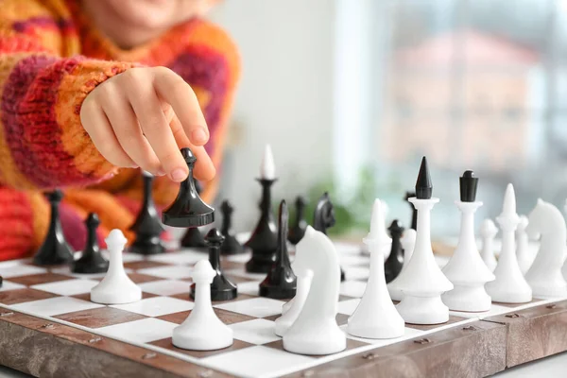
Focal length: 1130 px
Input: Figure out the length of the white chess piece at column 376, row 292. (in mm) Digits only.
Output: 76
